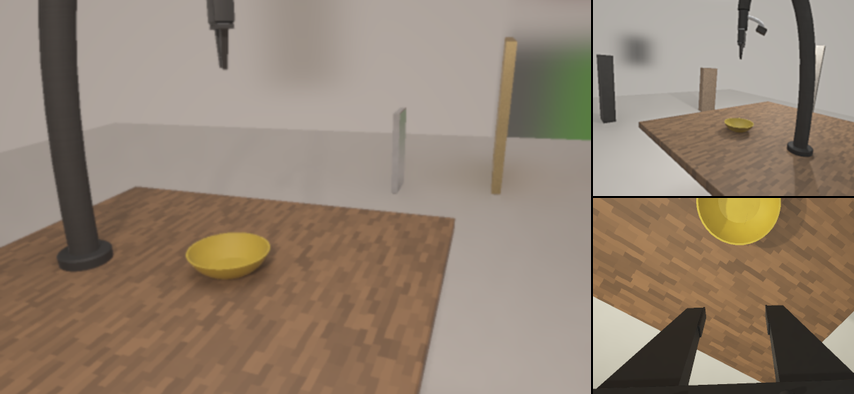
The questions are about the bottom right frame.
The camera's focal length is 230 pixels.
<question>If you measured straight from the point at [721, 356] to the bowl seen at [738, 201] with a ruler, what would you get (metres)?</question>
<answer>0.351 meters</answer>
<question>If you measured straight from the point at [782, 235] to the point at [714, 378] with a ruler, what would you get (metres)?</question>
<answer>1.395 meters</answer>
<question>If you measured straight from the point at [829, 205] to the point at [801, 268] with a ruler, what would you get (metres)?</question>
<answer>0.125 meters</answer>
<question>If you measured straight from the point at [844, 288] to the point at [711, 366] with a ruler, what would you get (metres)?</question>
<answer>1.263 meters</answer>
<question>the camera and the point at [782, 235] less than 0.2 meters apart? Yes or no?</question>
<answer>no</answer>
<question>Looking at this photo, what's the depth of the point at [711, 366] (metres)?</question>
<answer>1.582 meters</answer>
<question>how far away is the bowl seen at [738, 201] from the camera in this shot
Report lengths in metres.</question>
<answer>0.386 meters</answer>
